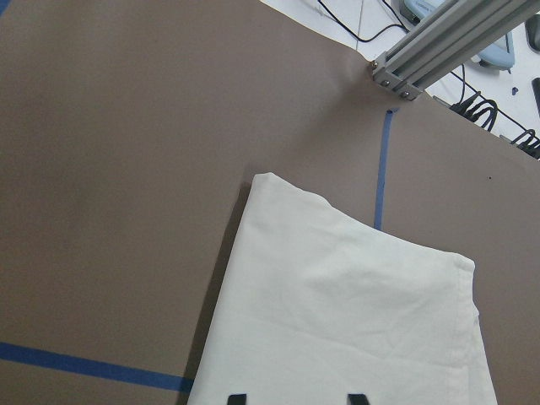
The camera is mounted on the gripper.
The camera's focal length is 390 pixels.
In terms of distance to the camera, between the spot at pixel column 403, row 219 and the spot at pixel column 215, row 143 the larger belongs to the spot at pixel column 403, row 219.
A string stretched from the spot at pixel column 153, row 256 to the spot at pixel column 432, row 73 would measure 0.375 m.
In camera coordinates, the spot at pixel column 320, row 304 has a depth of 0.366 m.
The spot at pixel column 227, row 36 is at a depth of 0.408 m.
